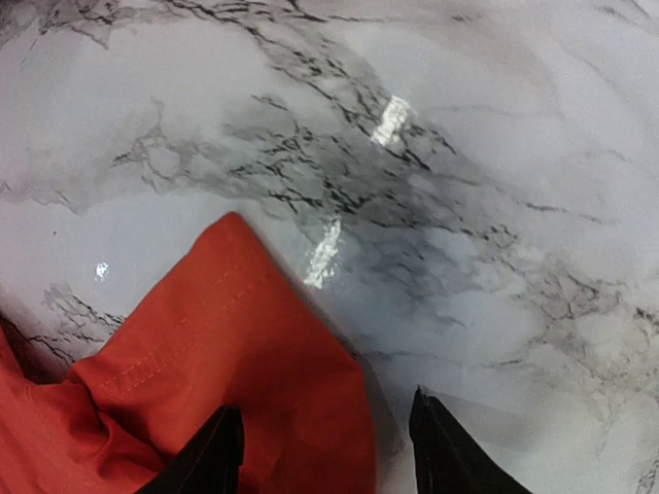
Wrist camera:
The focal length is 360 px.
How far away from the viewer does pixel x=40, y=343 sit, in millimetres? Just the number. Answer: 117
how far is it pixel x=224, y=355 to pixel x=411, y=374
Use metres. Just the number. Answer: 0.052
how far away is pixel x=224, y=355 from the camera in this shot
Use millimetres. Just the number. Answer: 90
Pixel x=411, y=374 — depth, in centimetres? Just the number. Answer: 9.3
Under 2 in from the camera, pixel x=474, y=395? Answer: No.
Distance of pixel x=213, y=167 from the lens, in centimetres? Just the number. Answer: 9.2
